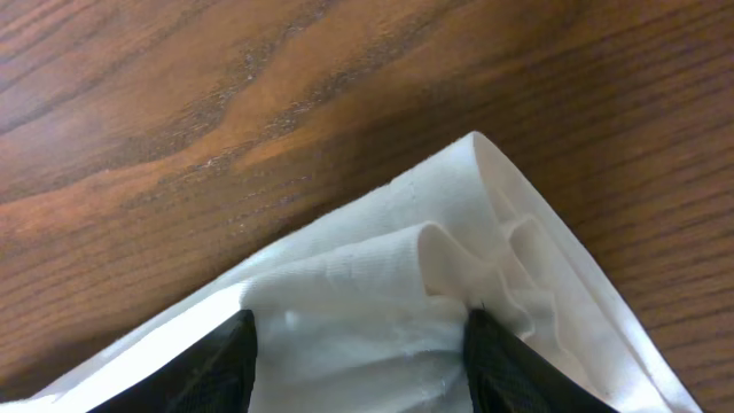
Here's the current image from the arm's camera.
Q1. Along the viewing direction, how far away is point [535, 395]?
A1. About 6.1 cm

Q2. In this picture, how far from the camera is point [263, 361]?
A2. About 10.1 cm

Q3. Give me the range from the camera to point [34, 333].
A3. About 14.4 cm

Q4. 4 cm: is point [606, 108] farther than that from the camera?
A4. Yes

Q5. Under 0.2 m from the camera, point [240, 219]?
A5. Yes

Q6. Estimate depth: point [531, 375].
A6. About 6.4 cm

